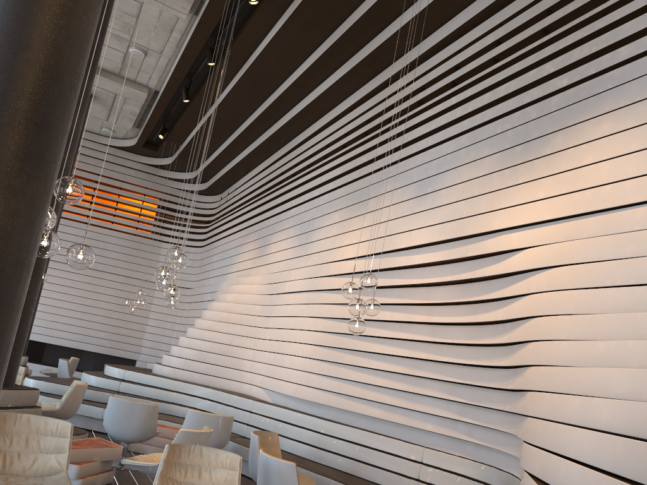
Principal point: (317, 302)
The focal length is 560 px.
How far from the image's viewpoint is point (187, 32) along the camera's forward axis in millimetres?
8517

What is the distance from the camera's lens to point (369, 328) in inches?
253

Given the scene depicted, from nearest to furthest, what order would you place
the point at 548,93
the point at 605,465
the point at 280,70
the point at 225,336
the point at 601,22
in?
the point at 605,465, the point at 601,22, the point at 548,93, the point at 280,70, the point at 225,336

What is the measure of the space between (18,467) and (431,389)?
3.78 metres

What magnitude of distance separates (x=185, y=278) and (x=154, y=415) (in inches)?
313

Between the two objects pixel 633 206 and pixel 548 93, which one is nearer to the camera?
pixel 633 206

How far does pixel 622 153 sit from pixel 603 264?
759 mm

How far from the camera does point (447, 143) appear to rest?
216 inches

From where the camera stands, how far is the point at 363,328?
16.4ft

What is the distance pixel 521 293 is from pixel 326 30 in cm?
471

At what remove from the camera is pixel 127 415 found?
20.2 feet

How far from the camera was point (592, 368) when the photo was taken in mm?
3279

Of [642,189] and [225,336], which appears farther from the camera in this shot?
[225,336]

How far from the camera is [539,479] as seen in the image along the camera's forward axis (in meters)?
3.51

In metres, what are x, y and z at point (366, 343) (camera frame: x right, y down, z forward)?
(0.58, 0.48, 6.46)

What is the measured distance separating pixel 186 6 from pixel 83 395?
5388 mm

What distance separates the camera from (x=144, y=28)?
8.63 m

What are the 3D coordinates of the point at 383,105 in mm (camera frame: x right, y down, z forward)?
(847, -2500, 7066)

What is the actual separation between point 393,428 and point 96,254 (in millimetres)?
10094

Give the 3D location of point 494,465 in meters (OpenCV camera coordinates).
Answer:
(1.67, 1.54, 5.25)

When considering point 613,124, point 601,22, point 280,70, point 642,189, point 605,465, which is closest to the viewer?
point 605,465

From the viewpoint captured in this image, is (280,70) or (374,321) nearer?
(374,321)

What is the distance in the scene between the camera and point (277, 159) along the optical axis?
10.5m
